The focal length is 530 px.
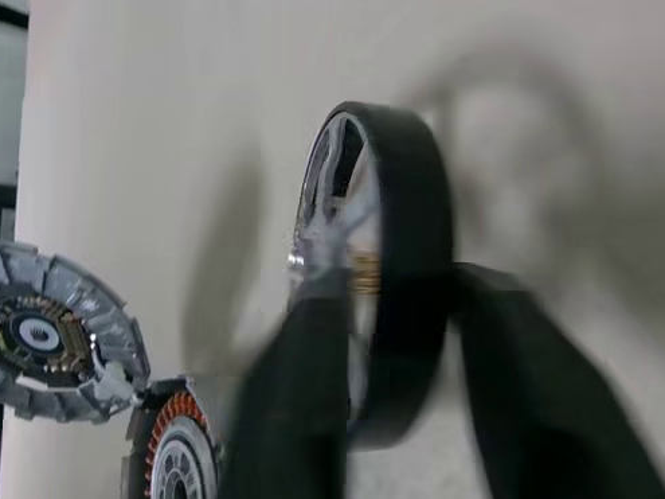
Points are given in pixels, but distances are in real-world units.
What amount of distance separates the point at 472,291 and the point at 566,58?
0.250 ft

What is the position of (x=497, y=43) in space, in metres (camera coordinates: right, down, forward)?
(0.046, -0.057, 0.143)

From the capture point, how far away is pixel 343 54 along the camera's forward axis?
18.9cm

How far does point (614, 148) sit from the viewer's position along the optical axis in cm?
11.8

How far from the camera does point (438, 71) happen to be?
0.16 metres

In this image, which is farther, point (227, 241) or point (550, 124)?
point (227, 241)

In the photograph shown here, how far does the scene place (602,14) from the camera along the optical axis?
0.12 meters

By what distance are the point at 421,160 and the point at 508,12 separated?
0.226 feet

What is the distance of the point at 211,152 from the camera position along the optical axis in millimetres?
262

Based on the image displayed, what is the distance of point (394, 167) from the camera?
0.328ft

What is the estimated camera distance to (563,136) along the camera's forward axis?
0.13m

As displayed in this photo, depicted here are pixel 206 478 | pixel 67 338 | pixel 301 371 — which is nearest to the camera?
pixel 301 371

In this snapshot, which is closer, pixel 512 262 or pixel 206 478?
pixel 512 262

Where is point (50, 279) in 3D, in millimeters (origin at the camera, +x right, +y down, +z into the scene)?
(-101, 11, 190)

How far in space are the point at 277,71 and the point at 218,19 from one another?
0.07m

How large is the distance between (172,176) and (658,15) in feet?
0.80

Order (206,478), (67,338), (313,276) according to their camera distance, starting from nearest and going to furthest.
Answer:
(313,276) → (206,478) → (67,338)

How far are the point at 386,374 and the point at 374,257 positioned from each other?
0.02 m

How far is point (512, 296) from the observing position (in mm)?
82

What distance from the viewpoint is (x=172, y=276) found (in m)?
0.29

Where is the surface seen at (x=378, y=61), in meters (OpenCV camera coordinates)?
(0.016, -0.064, 0.176)

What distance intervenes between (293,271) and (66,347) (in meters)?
0.13

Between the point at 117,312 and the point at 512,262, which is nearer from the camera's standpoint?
the point at 512,262
